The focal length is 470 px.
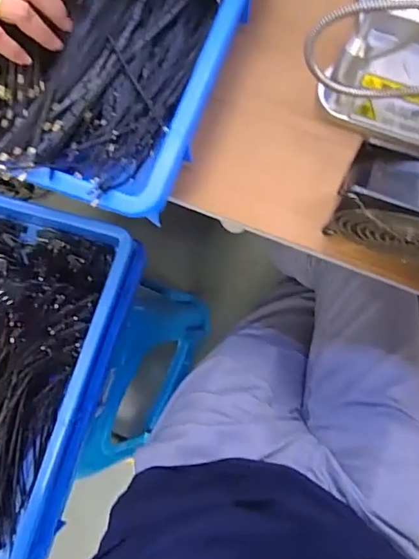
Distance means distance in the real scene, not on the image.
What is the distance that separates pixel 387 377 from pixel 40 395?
41.7 cm

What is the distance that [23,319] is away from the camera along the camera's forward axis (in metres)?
0.557

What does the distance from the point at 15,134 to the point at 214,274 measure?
843 millimetres

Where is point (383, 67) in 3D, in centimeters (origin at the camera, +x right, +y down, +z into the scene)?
(16.0, -19.3, 39.5)

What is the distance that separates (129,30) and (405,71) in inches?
9.65

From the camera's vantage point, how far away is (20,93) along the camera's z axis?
369 mm

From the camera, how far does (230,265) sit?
46.32 inches

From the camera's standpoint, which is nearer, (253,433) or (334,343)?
(253,433)

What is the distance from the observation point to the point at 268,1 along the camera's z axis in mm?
430

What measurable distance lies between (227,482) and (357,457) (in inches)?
5.41

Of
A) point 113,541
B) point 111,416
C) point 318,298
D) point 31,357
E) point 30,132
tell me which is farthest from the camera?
point 111,416

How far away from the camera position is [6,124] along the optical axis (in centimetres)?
36.9

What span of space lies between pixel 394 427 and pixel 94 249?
415mm

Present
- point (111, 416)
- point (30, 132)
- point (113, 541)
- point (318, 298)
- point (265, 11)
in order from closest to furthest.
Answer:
point (30, 132) < point (265, 11) < point (113, 541) < point (318, 298) < point (111, 416)

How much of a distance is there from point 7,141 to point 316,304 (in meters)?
0.458

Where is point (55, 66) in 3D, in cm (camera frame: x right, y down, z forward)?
(-12.2, -17.3, 37.4)

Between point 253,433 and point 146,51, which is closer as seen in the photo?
point 146,51

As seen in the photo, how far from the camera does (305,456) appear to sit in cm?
52.2

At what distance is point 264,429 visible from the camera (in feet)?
1.751

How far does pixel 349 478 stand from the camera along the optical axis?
1.636 ft

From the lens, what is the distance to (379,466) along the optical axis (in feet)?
1.601

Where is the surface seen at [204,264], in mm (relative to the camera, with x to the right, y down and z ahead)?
(-5, -44, 1182)

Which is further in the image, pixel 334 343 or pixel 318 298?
pixel 318 298
